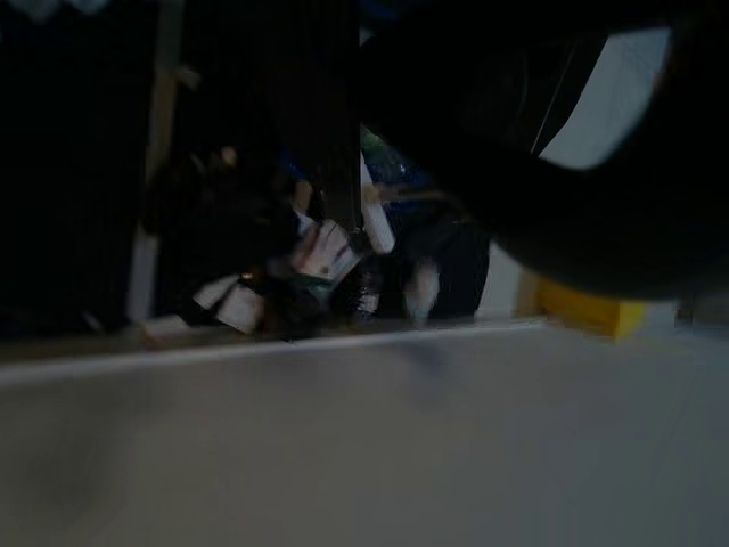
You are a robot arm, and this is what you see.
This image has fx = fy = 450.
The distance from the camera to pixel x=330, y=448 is 43.8 cm.
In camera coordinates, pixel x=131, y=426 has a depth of 42.1 cm.
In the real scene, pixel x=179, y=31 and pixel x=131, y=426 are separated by 46.9 cm, point to point.
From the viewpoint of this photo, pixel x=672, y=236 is 5.5 cm away.
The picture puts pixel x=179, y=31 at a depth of 56.2 cm.
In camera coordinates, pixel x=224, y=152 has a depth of 61.8 cm.
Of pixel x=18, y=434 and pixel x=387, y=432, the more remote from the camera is pixel x=387, y=432.
